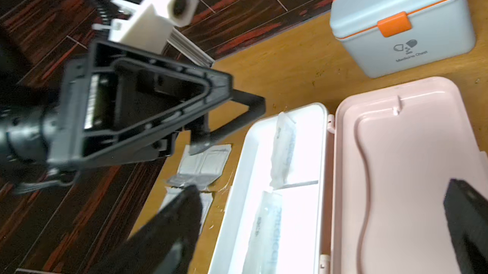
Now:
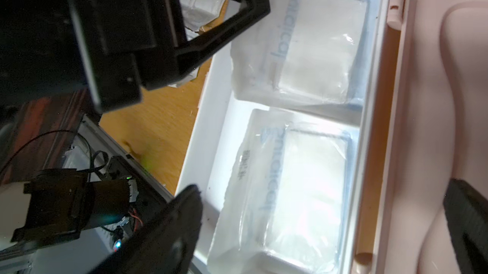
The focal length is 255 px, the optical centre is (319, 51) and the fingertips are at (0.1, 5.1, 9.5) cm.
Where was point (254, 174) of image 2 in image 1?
[264, 235]
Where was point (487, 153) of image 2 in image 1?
[382, 187]
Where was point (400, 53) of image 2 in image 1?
[335, 144]
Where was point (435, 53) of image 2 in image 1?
[353, 143]
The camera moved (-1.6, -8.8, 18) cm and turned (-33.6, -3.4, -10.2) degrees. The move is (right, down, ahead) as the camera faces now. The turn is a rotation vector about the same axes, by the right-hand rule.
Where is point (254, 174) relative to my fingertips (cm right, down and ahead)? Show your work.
Match in image 1: (264, 235)
Lens distortion: small
With the camera's turn undone = (264, 235) rotated by (33.6, 3.4, 10.2) degrees = (275, 52)
Disparity in y = 52 − 174 = -122 px
Pixels from centre = 52 − 51 = 1 px
Depth = (focal length × move down − pixels from centre × move ahead) ÷ disparity = (255 × (-8.8) − 1 × 18) ÷ (-122) = (-2244 − 18) ÷ (-122) = -2262 ÷ (-122) = 18.5 cm
Right of the camera ≈ -4.8 cm
Down from the camera ≈ 8.4 cm
Offset = (right, down, depth) − fingertips = (-4.8, 8.4, 18.5) − (0.1, 5.1, 9.5) = (-4.9, 3.3, 9.0) cm
Would closing now pinch that exact spot? no
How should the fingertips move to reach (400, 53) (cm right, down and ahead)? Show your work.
Match in image 1: (335, 144)
Lens distortion: small, but non-square pixels can throw off triangulation
Depth by eye ≈ 15.9 cm
Right of the camera = (x − centre x) × depth ÷ focal length = (400 − 319) × 15.9 ÷ 255 = 5.1 cm
Down from the camera = (y − centre y) × depth ÷ focal length = (53 − 51) × 15.9 ÷ 255 = 0.1 cm
Offset = (right, down, depth) − fingertips = (5.1, 0.1, 15.9) − (0.1, 5.1, 9.5) = (5.0, -5.0, 6.4) cm
Would closing now pinch that exact spot? no
